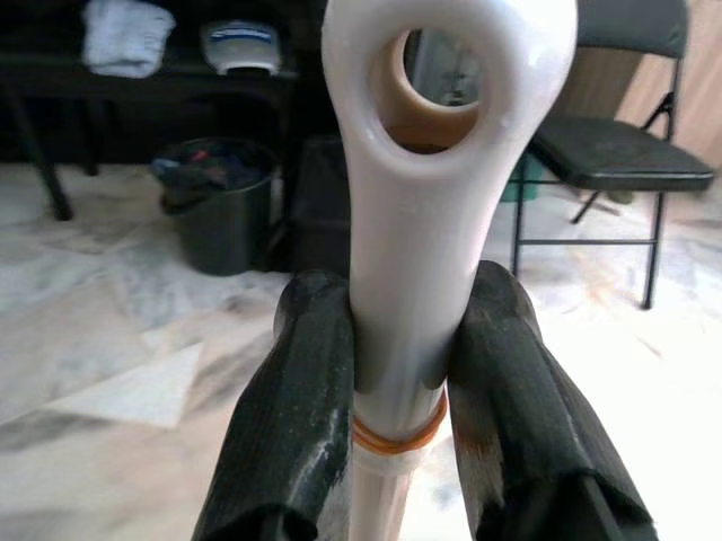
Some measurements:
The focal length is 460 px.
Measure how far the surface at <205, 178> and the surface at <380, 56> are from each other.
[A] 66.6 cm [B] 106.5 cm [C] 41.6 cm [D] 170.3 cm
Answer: [B] 106.5 cm
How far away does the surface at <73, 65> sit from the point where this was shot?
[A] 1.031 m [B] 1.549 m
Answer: [A] 1.031 m
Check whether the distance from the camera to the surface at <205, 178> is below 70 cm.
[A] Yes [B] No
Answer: [B] No
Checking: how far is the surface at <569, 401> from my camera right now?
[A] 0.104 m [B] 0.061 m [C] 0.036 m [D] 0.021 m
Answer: [B] 0.061 m
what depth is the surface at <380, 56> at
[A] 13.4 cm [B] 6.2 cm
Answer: [B] 6.2 cm
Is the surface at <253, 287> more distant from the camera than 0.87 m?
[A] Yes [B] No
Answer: [A] Yes
